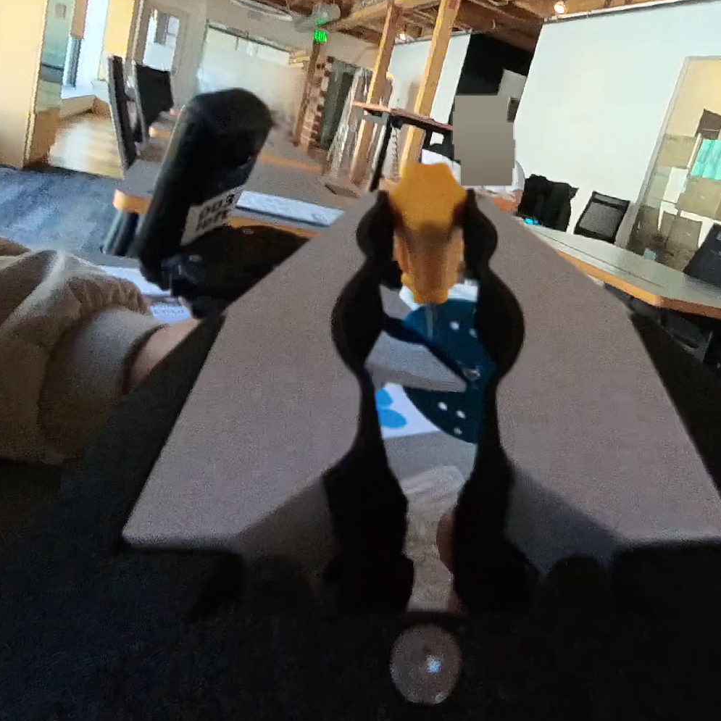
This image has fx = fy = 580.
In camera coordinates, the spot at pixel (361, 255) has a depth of 107 millimeters.
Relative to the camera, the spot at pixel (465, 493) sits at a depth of 330 millimeters.
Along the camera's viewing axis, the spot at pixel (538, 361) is 84 millimeters out.
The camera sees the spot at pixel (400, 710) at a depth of 52 millimeters.
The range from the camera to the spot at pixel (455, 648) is 56 millimeters.
